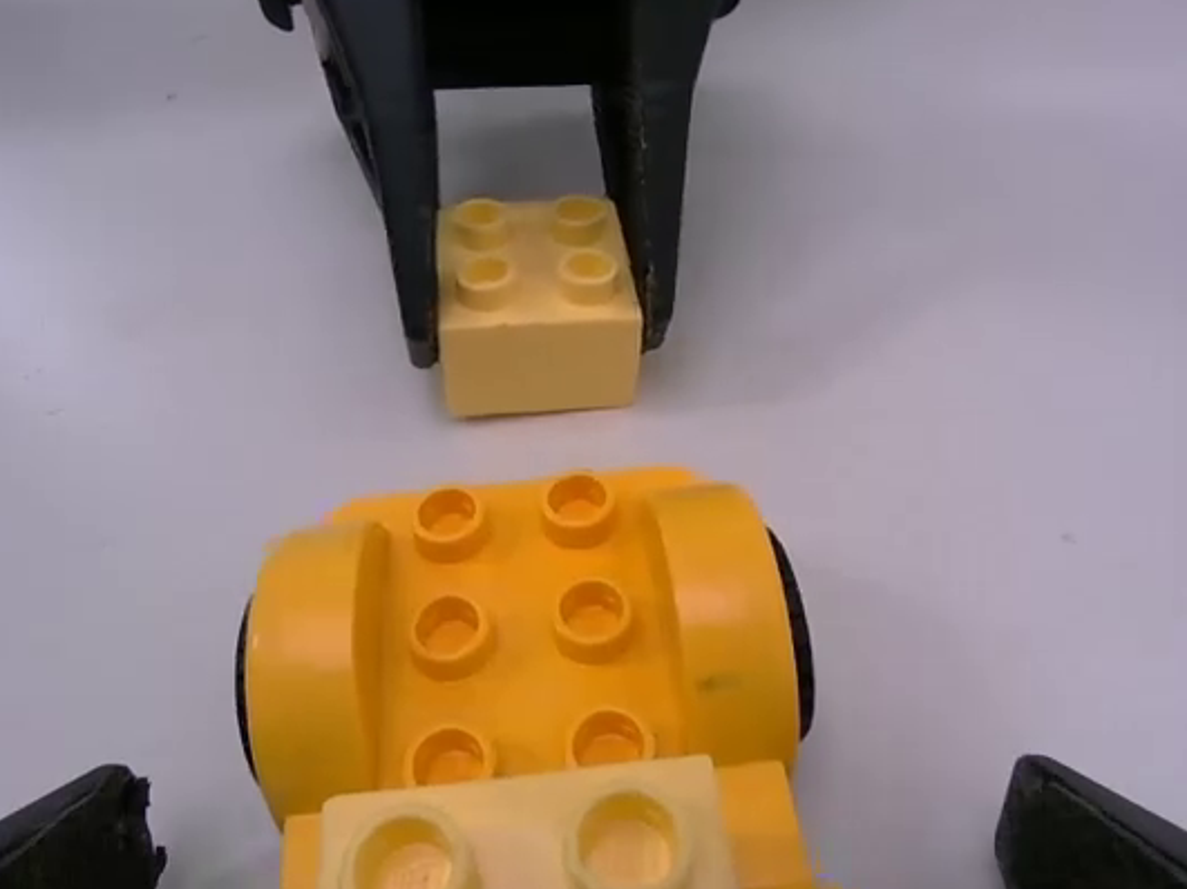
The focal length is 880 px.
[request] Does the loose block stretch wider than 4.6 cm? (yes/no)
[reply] No.
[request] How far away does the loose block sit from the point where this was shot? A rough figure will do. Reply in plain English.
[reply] I'd estimate 14 cm.
